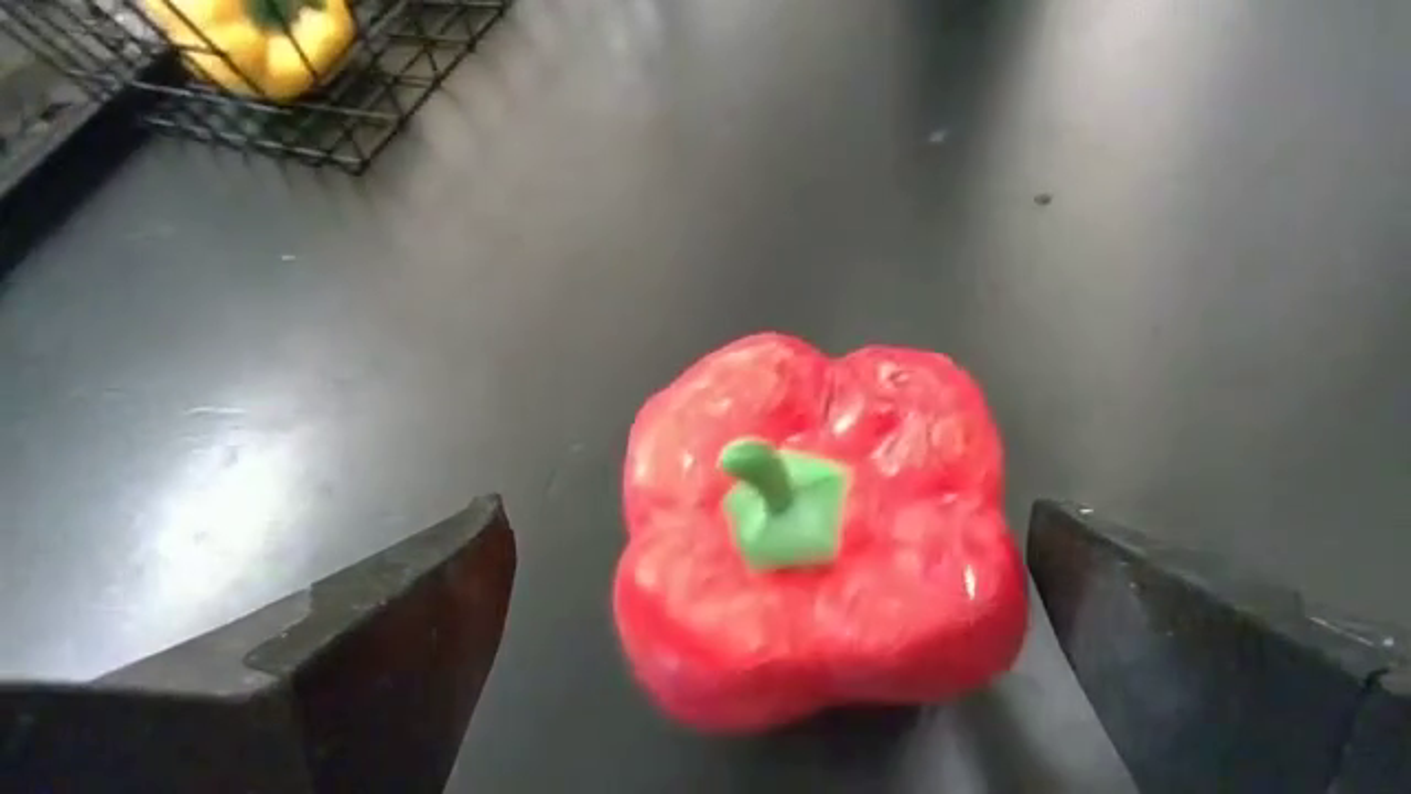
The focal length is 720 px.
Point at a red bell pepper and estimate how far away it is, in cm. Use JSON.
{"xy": [821, 587], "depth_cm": 9.8}
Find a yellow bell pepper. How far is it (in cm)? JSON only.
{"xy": [256, 73], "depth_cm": 31.8}
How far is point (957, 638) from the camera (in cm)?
9.3
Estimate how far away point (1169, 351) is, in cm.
17.6
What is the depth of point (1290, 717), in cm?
6.4
